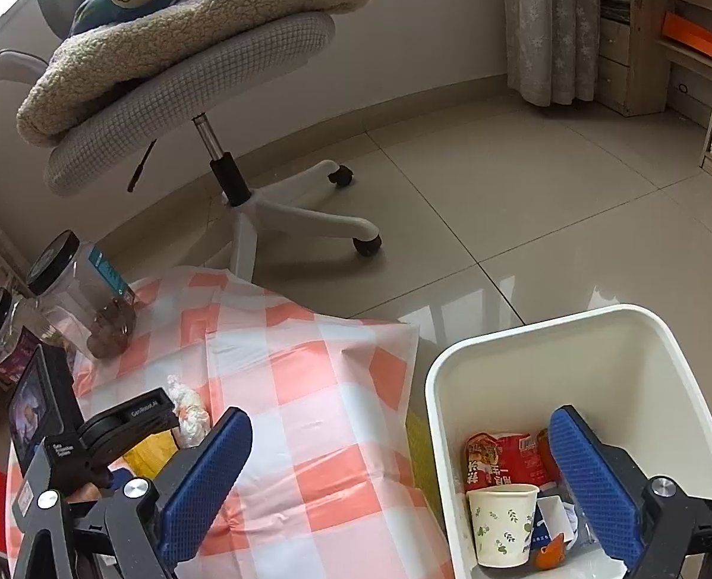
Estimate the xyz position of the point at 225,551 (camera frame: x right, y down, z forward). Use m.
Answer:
(-0.112, 0.203, 0.224)

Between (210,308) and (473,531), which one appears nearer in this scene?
(473,531)

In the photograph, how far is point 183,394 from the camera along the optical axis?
30.9cm

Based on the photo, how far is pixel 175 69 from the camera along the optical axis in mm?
359

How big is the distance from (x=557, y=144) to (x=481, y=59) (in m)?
0.50

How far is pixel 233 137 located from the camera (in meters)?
1.12

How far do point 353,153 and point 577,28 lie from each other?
0.88 m

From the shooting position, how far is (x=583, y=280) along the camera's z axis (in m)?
0.60

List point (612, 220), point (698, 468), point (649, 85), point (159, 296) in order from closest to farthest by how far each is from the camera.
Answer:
point (698, 468) < point (159, 296) < point (612, 220) < point (649, 85)

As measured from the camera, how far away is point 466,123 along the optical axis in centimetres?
109.1

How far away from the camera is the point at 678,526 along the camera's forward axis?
0.126 ft

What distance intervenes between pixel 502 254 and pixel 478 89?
2.826 ft

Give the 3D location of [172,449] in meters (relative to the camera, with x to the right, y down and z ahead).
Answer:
(-0.172, 0.141, 0.282)

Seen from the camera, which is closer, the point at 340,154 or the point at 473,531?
the point at 473,531

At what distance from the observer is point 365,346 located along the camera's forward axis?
354 millimetres

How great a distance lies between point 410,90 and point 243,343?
114.8cm

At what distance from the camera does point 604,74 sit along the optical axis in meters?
0.93
